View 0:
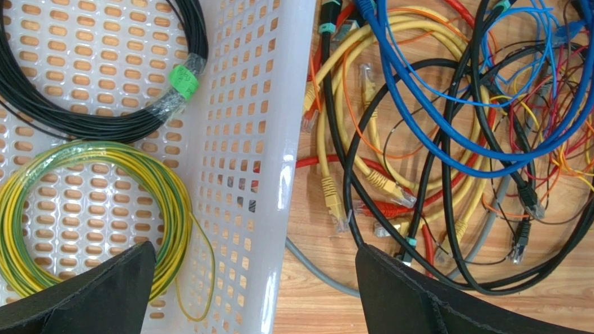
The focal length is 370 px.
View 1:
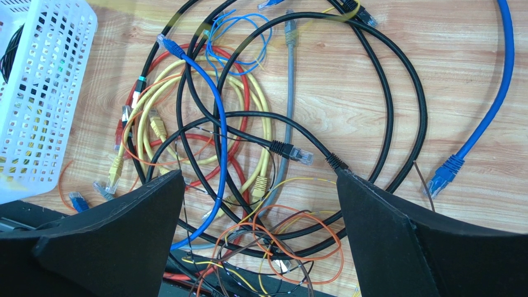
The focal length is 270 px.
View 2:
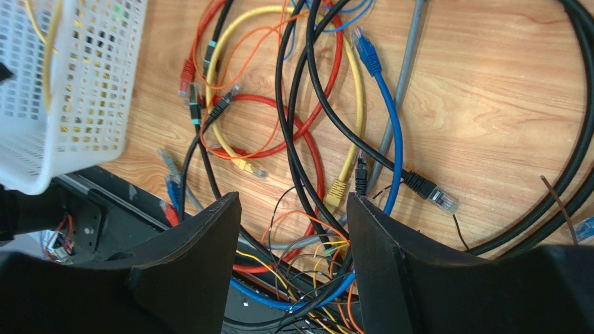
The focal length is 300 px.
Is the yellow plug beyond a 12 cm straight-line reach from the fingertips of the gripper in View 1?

Yes

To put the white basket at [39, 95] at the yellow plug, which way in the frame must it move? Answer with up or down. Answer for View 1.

Down

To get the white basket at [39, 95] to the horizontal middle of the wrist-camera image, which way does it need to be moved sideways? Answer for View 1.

Right

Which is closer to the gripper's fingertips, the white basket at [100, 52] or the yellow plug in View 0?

The yellow plug

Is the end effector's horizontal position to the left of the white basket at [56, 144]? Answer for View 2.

No

